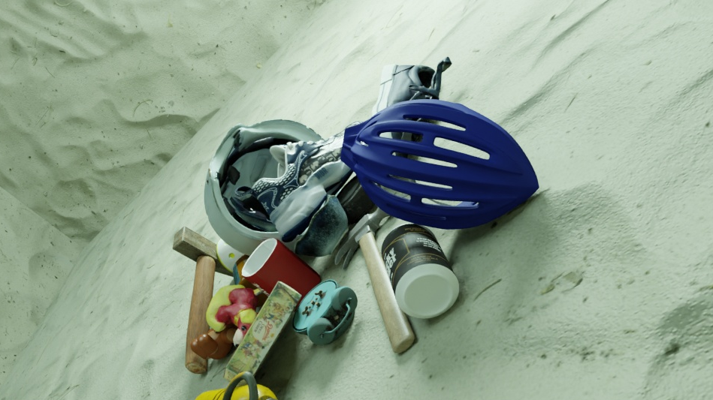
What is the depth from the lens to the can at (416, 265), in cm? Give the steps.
Edge pixels: (397, 227), (439, 315)
Actual span across the view ≈ 11.7 cm
Span in the image = √((439 − 397)² + (315 − 227)²) = 98 px
Focal length ≈ 690 px
Distance from the camera = focal length × actual span / span in the image = 690 × 11.7 / 98 = 82.4 cm
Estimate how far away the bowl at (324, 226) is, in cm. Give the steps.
Edge pixels: (337, 197), (297, 254)
Actual span across the view ≈ 10.8 cm
Span in the image = √((337 − 297)² + (254 − 197)²) = 70 px
Distance from the camera = focal length × actual span / span in the image = 690 × 10.8 / 70 = 106.5 cm
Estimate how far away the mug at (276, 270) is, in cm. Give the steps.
Edge pixels: (253, 251), (305, 295)
Actual span across the view ≈ 11.2 cm
Span in the image = √((305 − 253)² + (295 − 251)²) = 68 px
Distance from the camera = focal length × actual span / span in the image = 690 × 11.2 / 68 = 113.6 cm
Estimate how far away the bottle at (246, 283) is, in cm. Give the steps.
Edge pixels: (237, 259), (260, 307)
Actual span across the view ≈ 9.7 cm
Span in the image = √((260 − 237)² + (307 − 259)²) = 53 px
Distance from the camera = focal length × actual span / span in the image = 690 × 9.7 / 53 = 126.3 cm
